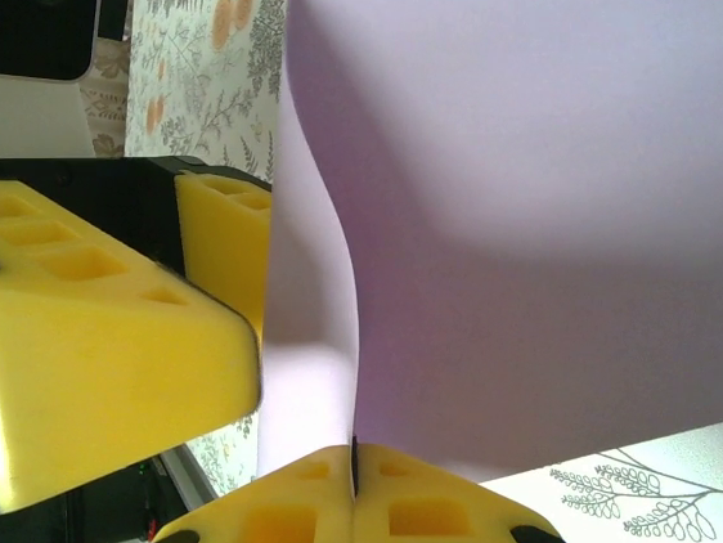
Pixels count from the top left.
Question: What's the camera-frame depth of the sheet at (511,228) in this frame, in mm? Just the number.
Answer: 144

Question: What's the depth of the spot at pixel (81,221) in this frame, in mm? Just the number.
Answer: 87

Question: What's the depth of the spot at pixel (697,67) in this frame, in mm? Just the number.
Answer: 108

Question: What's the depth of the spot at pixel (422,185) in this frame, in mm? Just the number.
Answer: 159

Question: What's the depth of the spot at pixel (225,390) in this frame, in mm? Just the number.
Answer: 72

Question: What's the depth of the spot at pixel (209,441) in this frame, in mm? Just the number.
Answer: 353

